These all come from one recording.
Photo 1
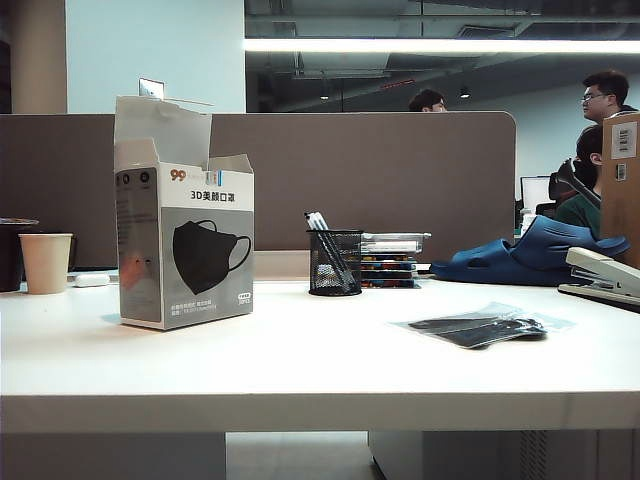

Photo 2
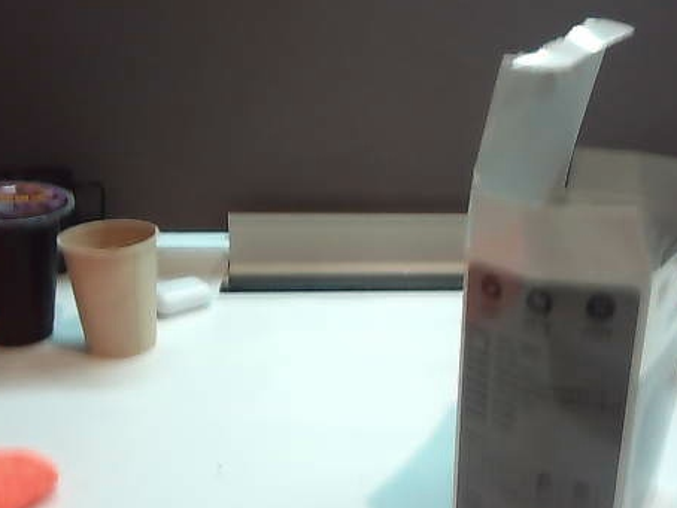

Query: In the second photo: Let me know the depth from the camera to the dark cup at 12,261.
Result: roughly 20.7 in
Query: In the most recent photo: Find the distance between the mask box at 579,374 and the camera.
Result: roughly 10.6 in
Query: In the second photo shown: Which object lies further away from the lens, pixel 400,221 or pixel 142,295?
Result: pixel 400,221
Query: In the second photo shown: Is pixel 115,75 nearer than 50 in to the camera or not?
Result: yes
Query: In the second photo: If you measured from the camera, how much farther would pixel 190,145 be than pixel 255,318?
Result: roughly 5.0 in
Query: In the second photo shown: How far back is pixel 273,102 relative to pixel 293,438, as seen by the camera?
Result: roughly 11.4 in
